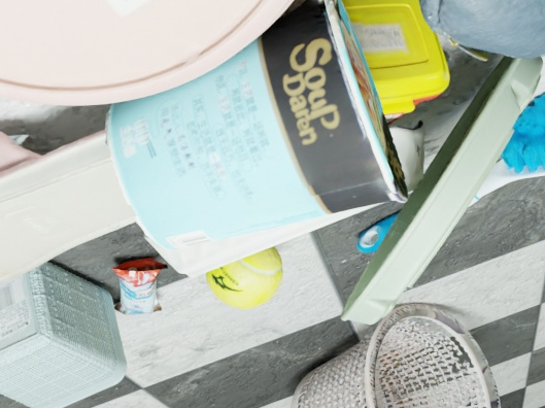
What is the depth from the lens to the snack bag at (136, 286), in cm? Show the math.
Edges: (139, 258), (139, 314)
Real size across the view ≈ 4.9 cm
Apparent size = 314 − 258 = 56 px
Focal length ≈ 950 px
Depth = focal length × real size / apparent size = 950 × 4.9 / 56 = 83.1 cm
